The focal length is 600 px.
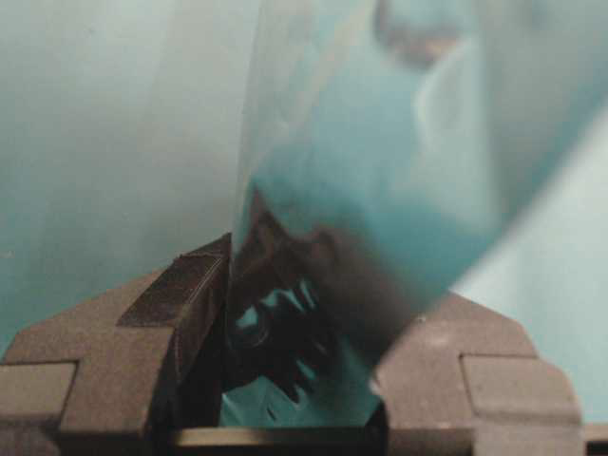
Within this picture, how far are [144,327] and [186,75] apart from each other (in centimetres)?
14.2

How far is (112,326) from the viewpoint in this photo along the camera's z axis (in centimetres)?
10.0

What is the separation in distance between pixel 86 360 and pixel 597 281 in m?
0.195

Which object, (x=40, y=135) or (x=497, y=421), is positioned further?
(x=40, y=135)

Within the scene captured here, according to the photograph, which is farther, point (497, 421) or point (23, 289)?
point (23, 289)

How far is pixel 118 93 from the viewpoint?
0.704 ft

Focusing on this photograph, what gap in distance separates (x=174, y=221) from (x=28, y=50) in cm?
7.9

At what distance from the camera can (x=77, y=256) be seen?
197mm

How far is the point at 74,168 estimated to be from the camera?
0.204m

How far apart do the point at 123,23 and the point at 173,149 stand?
0.052 meters

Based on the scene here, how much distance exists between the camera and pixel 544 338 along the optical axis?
21.5 cm

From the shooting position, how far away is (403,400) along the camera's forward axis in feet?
0.282

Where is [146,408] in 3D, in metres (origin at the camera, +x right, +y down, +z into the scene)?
(-0.020, 0.025, 0.083)

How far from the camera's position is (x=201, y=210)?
0.684 ft

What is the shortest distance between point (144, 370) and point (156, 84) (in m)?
0.150

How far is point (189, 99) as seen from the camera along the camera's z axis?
0.218 meters

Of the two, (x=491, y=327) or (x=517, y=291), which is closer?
(x=491, y=327)

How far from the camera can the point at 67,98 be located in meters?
0.210

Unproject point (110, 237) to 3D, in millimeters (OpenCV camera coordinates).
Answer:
(-60, 5, 200)

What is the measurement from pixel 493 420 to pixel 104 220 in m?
0.152

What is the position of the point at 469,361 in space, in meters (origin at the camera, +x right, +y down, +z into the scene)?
(0.027, 0.021, 0.093)
